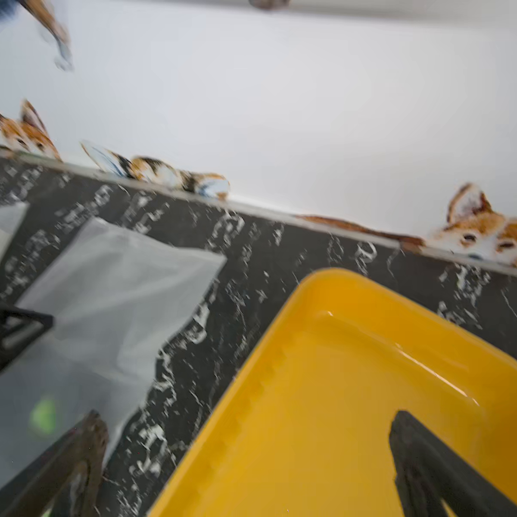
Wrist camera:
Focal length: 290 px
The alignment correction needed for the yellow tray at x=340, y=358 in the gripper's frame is 10.5 cm to the right and 16.0 cm down.
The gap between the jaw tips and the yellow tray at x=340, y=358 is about 27.5 cm.
